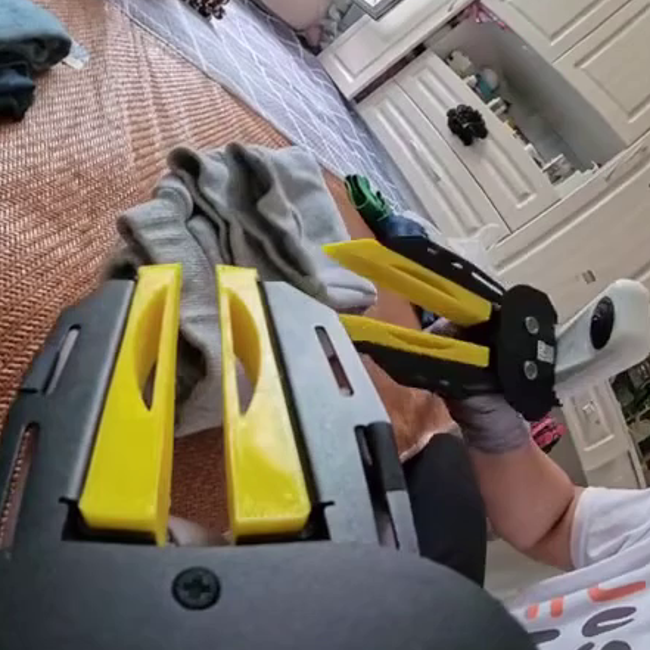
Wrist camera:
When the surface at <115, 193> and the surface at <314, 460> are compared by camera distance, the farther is the surface at <115, 193>.
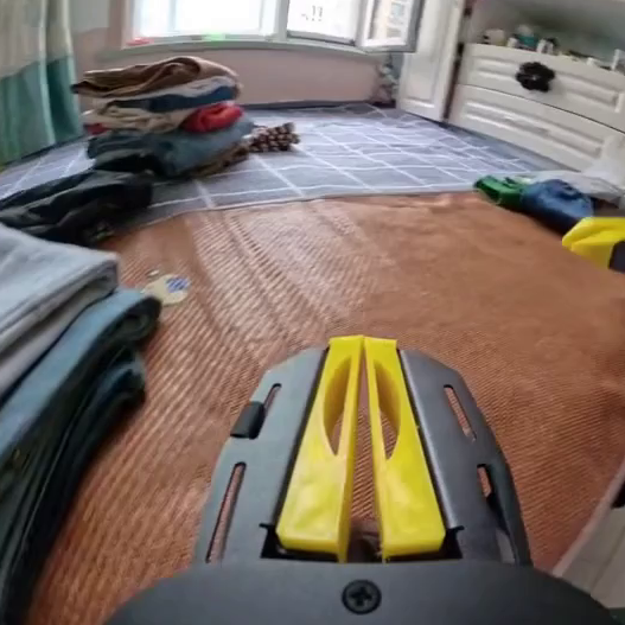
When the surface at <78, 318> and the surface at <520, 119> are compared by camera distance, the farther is the surface at <520, 119>.
